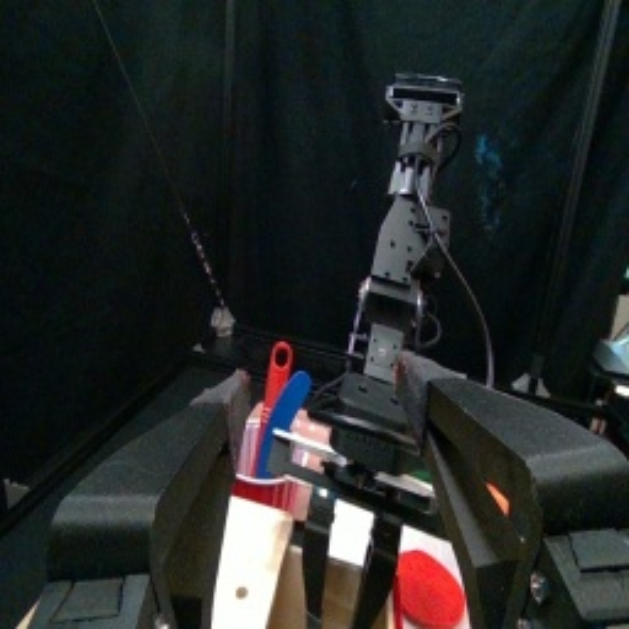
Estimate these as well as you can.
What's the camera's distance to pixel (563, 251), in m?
about 0.763 metres

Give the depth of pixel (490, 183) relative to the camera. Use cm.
about 79.2 centimetres

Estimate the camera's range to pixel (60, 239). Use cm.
about 46.7 centimetres

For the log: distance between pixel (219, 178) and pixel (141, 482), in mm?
about 826 millimetres

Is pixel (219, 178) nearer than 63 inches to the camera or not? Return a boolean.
true

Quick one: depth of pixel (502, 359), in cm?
about 84.8 centimetres

